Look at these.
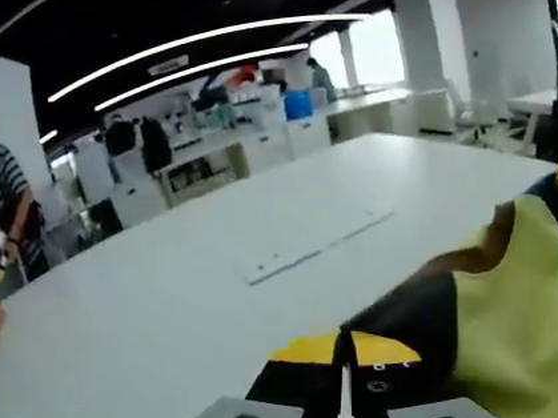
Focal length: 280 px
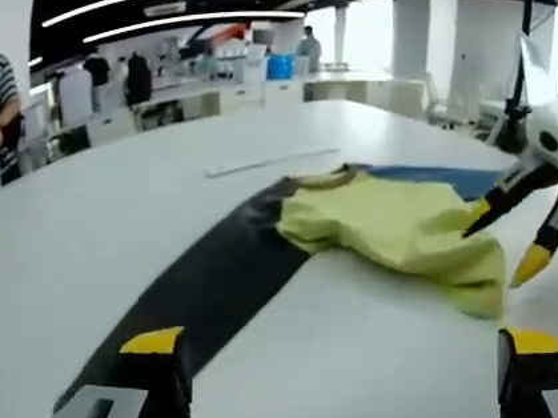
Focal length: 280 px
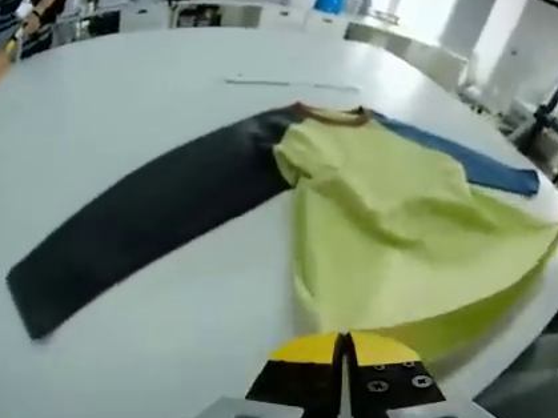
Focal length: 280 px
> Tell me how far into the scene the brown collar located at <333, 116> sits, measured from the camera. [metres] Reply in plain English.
The brown collar located at <333, 116> has a depth from the camera of 0.427 m.
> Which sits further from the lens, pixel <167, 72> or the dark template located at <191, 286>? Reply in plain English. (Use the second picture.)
Of the two, the dark template located at <191, 286> and pixel <167, 72>, the farther is pixel <167, 72>.
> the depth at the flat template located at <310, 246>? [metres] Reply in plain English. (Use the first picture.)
The flat template located at <310, 246> is at a depth of 0.474 m.
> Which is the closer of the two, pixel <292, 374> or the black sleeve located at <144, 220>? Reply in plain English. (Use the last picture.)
When pixel <292, 374> and the black sleeve located at <144, 220> are compared by distance to the camera, the closer is pixel <292, 374>.
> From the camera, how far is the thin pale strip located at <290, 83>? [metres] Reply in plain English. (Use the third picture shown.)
Seen from the camera, the thin pale strip located at <290, 83> lies at a depth of 0.530 m.
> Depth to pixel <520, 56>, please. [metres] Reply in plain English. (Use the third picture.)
Pixel <520, 56> sits 2.650 m from the camera.
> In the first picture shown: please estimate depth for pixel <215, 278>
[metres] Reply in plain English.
In camera coordinates, pixel <215, 278> has a depth of 0.469 m.
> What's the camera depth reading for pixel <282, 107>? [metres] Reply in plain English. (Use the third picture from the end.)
The estimated depth of pixel <282, 107> from the camera is 2.376 m.
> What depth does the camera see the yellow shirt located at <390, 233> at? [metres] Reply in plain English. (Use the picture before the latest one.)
Relative to the camera, the yellow shirt located at <390, 233> sits at a depth of 0.287 m.
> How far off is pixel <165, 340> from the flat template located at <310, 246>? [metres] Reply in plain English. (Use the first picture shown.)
Measured point to point, the flat template located at <310, 246> and pixel <165, 340> are 0.282 m apart.
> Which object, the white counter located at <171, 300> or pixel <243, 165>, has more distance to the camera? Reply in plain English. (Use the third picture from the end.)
Depth comparison of the white counter located at <171, 300> and pixel <243, 165>: the farther is pixel <243, 165>.
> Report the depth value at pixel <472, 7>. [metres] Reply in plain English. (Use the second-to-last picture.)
In camera coordinates, pixel <472, 7> has a depth of 2.896 m.
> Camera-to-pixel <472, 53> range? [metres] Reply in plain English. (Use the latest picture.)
The camera is separated from pixel <472, 53> by 2.626 m.
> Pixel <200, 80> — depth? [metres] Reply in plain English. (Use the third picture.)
Pixel <200, 80> has a depth from the camera of 0.485 m.
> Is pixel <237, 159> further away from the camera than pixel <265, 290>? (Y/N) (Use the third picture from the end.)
Y
